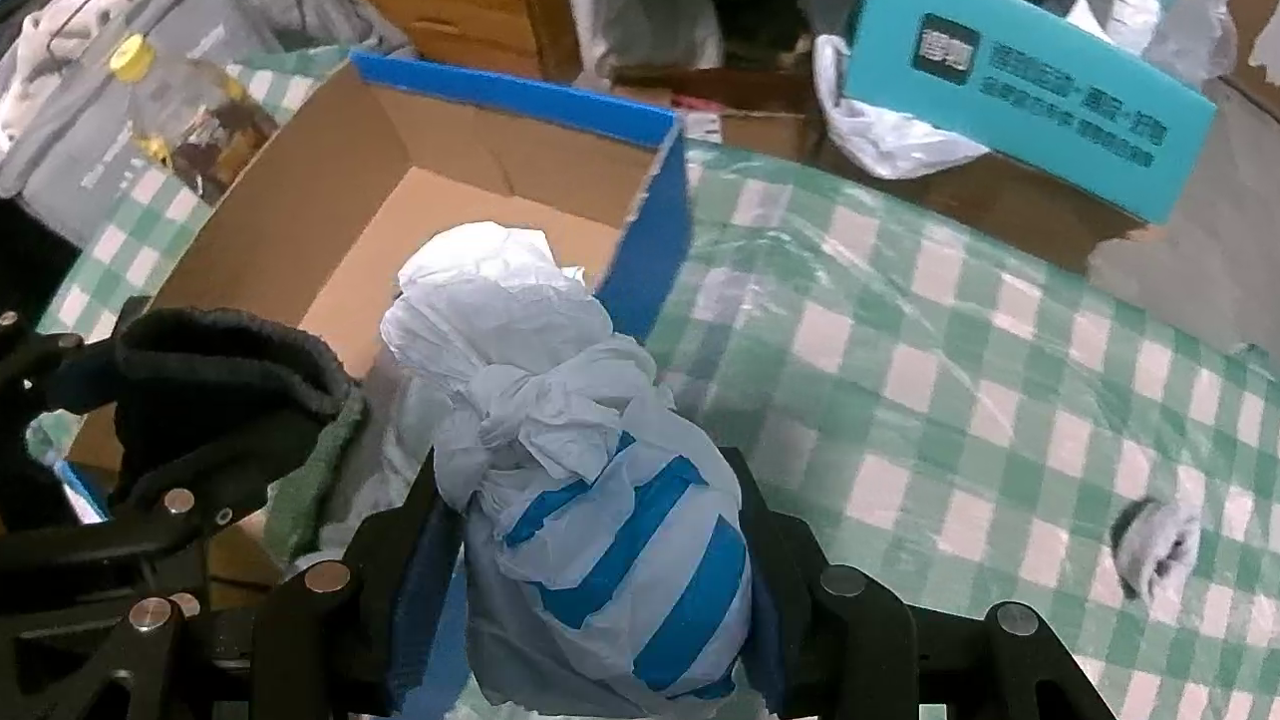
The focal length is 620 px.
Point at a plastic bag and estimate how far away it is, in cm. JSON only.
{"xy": [606, 557], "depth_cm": 8.1}
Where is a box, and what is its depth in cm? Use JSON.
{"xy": [955, 53], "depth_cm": 39.3}
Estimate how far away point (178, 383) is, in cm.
12.4
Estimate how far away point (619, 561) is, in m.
0.081
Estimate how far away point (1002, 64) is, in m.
0.378
